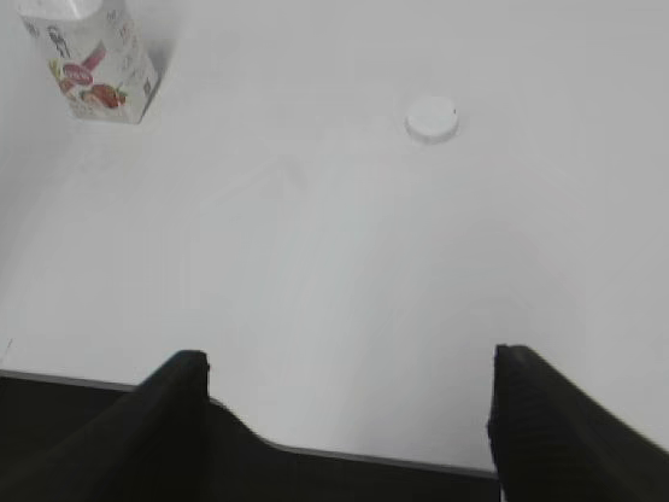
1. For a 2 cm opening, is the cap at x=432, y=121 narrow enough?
no
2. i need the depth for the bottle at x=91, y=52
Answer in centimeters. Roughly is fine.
41
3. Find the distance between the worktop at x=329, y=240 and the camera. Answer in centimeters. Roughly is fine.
40
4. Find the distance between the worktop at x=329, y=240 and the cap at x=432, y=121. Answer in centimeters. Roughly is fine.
13
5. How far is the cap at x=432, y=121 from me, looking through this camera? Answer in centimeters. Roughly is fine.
45
